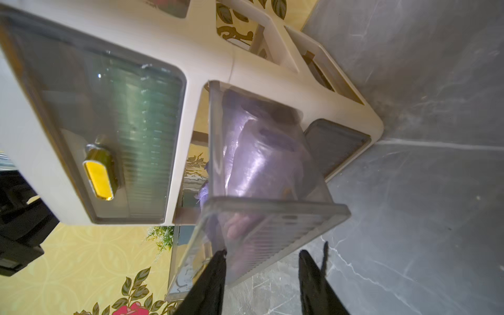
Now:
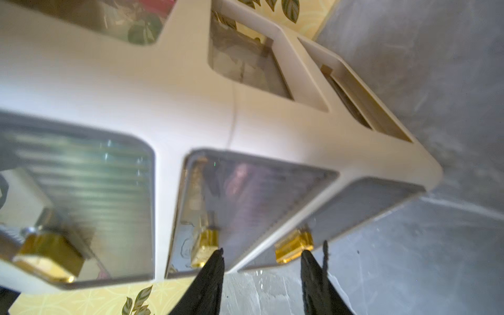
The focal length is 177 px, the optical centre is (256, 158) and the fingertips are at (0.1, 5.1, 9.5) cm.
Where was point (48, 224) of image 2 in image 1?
[103, 143]
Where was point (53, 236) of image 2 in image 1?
[105, 153]
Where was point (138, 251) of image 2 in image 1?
[157, 186]
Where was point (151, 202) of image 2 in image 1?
[177, 123]
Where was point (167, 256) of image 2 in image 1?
[178, 192]
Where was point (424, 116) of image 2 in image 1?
[371, 84]
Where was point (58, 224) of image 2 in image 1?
[109, 145]
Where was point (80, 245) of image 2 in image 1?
[119, 168]
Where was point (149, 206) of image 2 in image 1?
[175, 128]
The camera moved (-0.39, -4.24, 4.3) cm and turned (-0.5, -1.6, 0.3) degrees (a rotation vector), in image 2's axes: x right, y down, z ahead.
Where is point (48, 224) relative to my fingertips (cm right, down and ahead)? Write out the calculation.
In image 1: (103, 143)
Lens distortion: small, but non-square pixels can throw off triangulation
Depth by eye ~ 8.0 cm
Right of the camera ~ -9.4 cm
Down from the camera ~ 2.8 cm
From the fingertips = (right, down, depth) - fingertips = (-9.4, 2.8, 8.0) - (0.1, 5.1, 9.5) = (-9.5, -2.3, -1.5) cm
Is that point where the fingertips would close? no
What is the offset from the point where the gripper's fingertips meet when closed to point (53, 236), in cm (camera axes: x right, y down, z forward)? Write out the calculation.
In image 1: (105, 153)
Lens distortion: small, but non-square pixels can throw off triangulation
Depth by eye ~ 8.6 cm
Right of the camera ~ -9.9 cm
Down from the camera ~ 3.6 cm
From the fingertips = (right, down, depth) - fingertips = (-9.9, 3.6, 8.6) - (0.1, 5.1, 9.5) = (-10.0, -1.5, -0.9) cm
Is that point where the fingertips would close? no
